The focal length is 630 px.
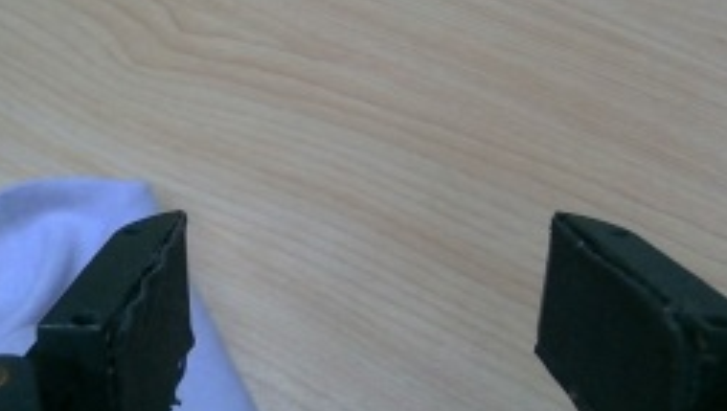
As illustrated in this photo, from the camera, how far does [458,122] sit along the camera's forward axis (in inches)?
8.94

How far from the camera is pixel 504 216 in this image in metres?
0.202

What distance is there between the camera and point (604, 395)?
0.084 meters

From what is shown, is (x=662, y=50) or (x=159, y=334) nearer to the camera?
(x=159, y=334)

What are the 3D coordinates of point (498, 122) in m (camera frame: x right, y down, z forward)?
(0.047, -0.030, 0.228)

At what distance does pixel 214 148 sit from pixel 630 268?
0.529 feet

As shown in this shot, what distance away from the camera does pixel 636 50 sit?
0.834 ft

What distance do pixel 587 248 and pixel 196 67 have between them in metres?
0.188

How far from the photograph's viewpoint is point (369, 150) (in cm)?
21.7

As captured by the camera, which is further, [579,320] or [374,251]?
[374,251]

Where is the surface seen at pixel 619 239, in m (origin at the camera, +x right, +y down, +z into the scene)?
(0.036, 0.005, 0.091)

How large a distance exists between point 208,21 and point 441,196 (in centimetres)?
12.7

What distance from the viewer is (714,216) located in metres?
0.206

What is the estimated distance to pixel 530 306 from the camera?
18.4 cm

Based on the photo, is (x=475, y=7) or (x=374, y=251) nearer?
(x=374, y=251)

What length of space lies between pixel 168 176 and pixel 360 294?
78mm

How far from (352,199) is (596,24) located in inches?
5.33

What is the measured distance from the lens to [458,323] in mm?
179

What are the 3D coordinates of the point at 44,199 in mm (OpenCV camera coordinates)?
(-100, -2, 187)

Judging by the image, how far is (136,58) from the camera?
242 millimetres

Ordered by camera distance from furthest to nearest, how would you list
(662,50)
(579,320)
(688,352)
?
(662,50)
(579,320)
(688,352)

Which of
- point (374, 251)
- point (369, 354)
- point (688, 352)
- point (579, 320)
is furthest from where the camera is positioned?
point (374, 251)
